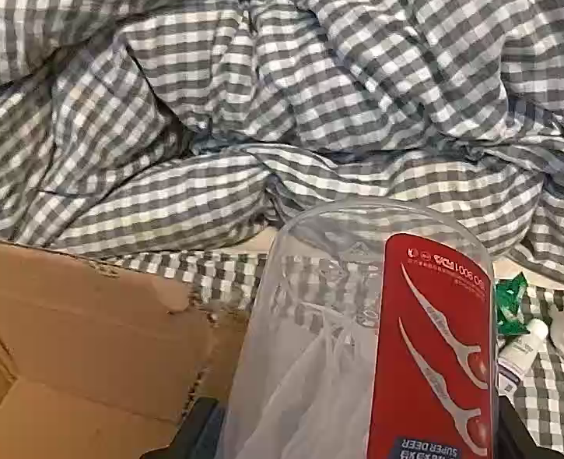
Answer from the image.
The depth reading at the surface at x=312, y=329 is 9.4cm.
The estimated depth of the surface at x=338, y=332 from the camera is 9.1cm.
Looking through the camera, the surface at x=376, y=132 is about 40.3cm away.
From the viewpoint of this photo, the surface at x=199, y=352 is 24.9cm away.
